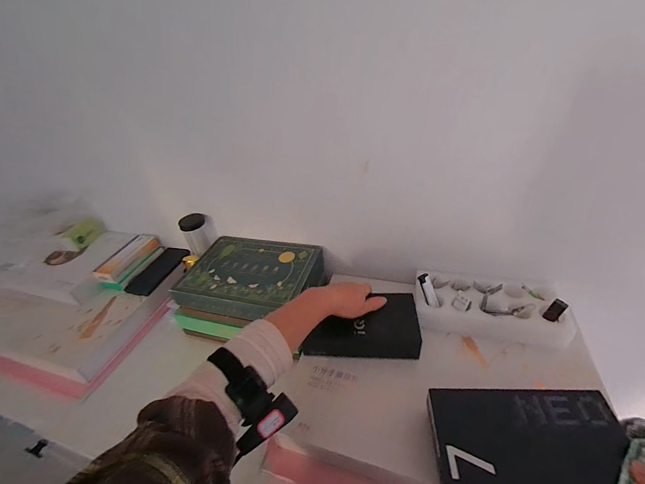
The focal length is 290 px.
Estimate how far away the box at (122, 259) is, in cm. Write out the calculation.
Edge pixels: (99, 281), (154, 236)
Real size ≈ 16.6 cm
Apparent size = √((154 - 99)² + (281 - 236)²) = 71 px
Depth = focal length · real size / apparent size = 290 · 16.6 / 71 = 67.8 cm
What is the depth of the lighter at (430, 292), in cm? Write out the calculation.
Edge pixels: (421, 273), (434, 307)
Real size ≈ 6.1 cm
Apparent size = √((434 - 421)² + (307 - 273)²) = 36 px
Depth = focal length · real size / apparent size = 290 · 6.1 / 36 = 49.1 cm
